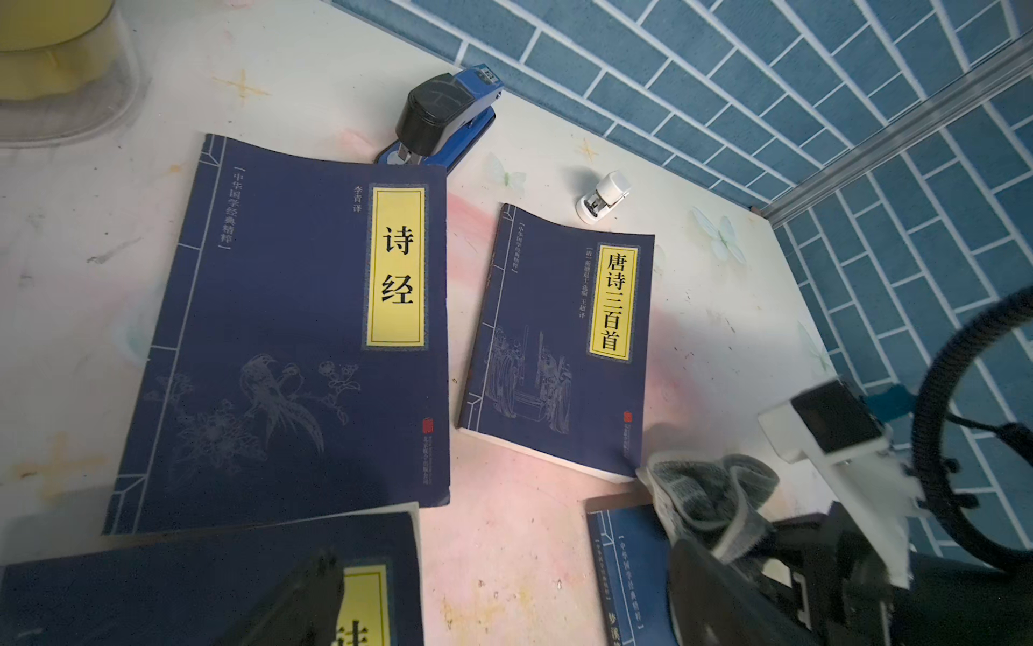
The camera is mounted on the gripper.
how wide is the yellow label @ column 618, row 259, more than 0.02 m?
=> yes
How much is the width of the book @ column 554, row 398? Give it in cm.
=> Around 12.9 cm across.
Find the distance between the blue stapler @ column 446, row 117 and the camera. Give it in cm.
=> About 21.8 cm.
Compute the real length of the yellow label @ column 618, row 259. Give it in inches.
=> Looks like 3.5 in.
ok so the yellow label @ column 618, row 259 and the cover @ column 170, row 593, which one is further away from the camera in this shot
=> The yellow label is further.
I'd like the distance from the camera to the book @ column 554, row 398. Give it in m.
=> That's 0.250 m.
